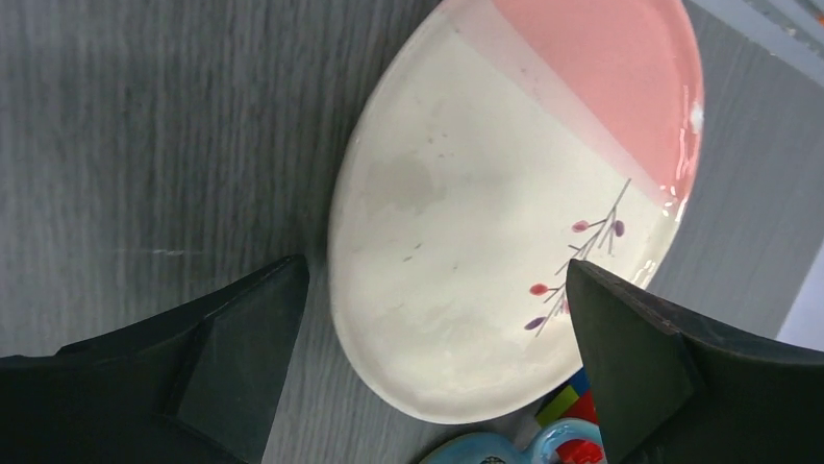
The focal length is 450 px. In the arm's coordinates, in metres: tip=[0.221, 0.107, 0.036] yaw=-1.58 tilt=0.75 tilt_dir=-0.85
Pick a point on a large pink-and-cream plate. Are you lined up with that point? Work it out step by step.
Large pink-and-cream plate: pixel (520, 164)
Going straight down, the gripper lands at: (405, 250)
Gap right in the picture ≈ 0.054 m
Gap up in the picture ≈ 0.023 m
Picture right, in the arm's axes = (cos(yaw), sin(yaw)) = (cos(-1.58), sin(-1.58)) = (-0.009, -1.000)
Picture up, in the arm's axes = (-sin(yaw), cos(yaw)) = (1.000, -0.009)
Move = gap right × picture right + gap up × picture up = 0.054 × (-0.009, -1.000) + 0.023 × (1.000, -0.009) = (0.023, -0.054) m
New position = tip + move = (0.221, 0.107) + (0.023, -0.054) = (0.244, 0.053) m
Distance to move = √(0.023² + (-0.054)²) = 0.059 m
Lined up (within 0.02 m)? 0.059 ≥ 0.02, so no
